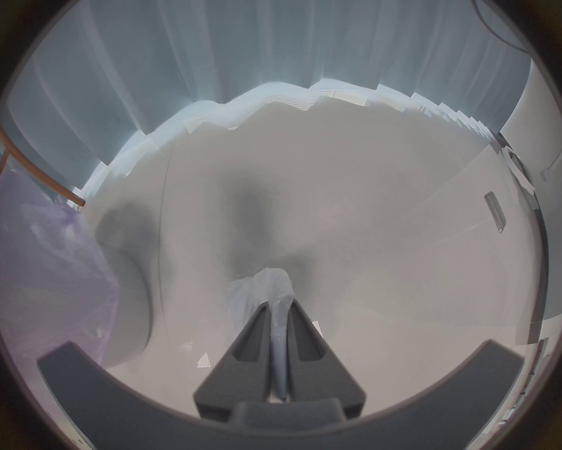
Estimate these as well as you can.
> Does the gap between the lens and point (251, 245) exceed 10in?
no
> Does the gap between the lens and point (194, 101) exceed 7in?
yes
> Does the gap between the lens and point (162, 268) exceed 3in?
yes
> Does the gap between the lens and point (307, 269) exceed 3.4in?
yes
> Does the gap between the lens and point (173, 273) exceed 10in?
no
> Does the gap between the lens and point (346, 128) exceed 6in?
yes
